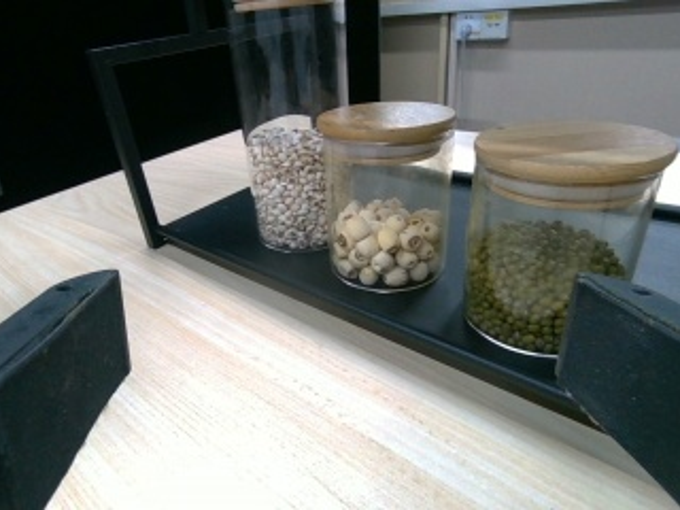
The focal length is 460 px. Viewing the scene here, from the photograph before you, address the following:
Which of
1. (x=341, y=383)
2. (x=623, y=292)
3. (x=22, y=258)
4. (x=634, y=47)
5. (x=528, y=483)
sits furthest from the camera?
(x=634, y=47)

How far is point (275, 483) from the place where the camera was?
0.625ft

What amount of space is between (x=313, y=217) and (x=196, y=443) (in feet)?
0.563

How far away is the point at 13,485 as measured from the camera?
5.7 centimetres

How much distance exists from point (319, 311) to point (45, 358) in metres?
0.231

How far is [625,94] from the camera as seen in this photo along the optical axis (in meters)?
1.682

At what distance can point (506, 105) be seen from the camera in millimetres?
1911

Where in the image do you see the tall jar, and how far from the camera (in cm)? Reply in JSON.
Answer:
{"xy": [287, 160], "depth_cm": 30.6}

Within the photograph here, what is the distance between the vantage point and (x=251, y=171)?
322mm

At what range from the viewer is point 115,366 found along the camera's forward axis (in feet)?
0.279

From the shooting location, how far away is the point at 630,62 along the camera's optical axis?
1.641 meters

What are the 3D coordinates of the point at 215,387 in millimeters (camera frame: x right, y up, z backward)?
(-65, -70, -237)

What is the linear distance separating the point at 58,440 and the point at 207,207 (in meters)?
0.374

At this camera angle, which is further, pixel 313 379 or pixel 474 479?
pixel 313 379

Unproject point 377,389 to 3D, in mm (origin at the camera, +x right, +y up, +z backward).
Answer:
(18, -67, -233)

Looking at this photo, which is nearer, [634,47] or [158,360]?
[158,360]

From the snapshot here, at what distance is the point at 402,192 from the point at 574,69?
178.0cm

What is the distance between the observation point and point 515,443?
0.666ft
